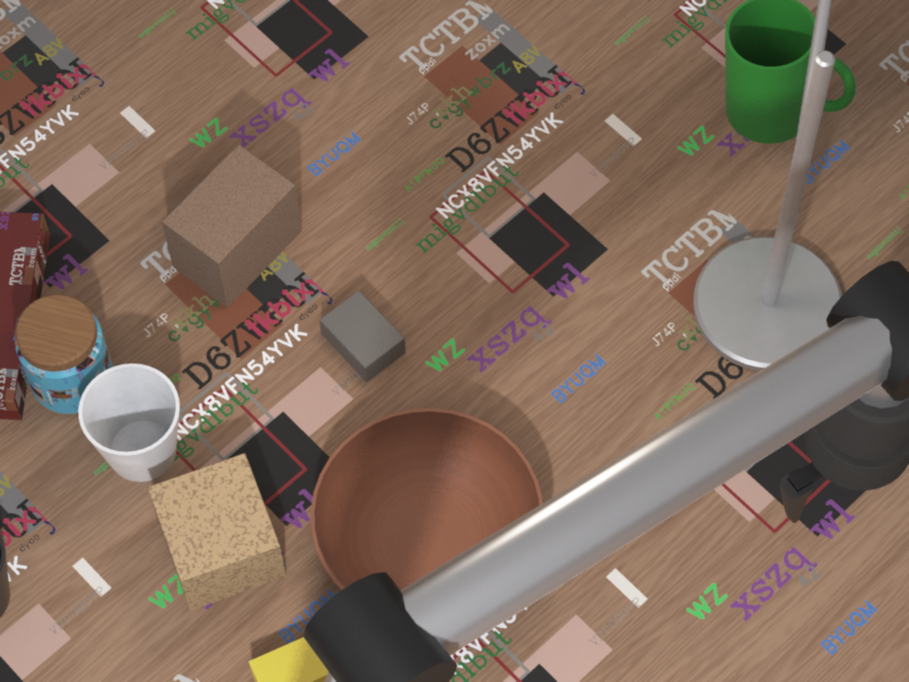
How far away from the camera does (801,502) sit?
1.753m

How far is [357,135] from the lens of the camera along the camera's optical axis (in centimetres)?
214.5

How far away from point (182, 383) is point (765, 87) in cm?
55.7

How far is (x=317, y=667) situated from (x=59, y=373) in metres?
0.328

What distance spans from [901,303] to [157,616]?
707 millimetres

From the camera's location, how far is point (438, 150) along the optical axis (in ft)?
7.012

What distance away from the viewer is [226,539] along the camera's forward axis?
189.4cm

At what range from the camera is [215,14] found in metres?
2.207

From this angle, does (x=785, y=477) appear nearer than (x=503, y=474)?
Yes

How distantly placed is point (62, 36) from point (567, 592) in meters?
0.718

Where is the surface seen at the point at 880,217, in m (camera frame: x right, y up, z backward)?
(0.380, 0.110, -2.101)

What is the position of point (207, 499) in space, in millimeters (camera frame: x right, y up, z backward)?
(-200, -129, -1910)

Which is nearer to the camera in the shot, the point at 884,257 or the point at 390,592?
the point at 390,592

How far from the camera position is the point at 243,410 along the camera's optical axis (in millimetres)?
2022

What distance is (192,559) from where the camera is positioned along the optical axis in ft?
6.191

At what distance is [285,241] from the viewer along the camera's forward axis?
2.084m

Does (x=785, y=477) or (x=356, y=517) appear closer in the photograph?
(x=785, y=477)
